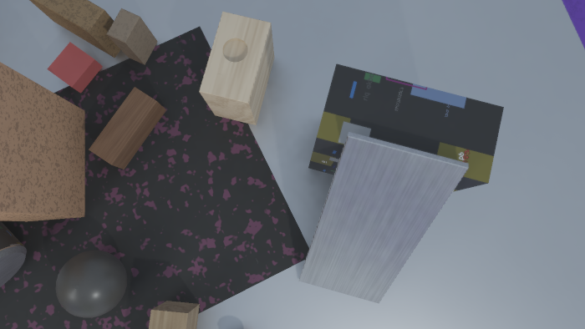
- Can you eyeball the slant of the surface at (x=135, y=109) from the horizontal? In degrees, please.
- 0 degrees
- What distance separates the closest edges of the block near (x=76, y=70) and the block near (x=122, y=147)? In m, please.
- 0.055 m
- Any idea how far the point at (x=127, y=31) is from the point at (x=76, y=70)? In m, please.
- 0.075 m
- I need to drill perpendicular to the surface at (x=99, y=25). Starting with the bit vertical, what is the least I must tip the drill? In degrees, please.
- 89 degrees
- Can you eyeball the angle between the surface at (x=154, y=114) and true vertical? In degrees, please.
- 0 degrees
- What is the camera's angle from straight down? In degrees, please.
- 8 degrees
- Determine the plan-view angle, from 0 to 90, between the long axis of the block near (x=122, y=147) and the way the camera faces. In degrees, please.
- 32 degrees
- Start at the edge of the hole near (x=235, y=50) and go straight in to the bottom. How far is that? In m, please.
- 0.005 m
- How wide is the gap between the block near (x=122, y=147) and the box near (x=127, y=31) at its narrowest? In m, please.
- 0.033 m
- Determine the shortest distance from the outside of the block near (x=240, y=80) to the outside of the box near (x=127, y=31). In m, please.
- 0.077 m
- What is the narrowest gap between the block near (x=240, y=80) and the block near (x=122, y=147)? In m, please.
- 0.049 m
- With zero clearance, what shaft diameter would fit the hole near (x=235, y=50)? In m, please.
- 0.021 m
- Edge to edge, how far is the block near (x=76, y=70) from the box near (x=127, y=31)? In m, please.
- 0.027 m
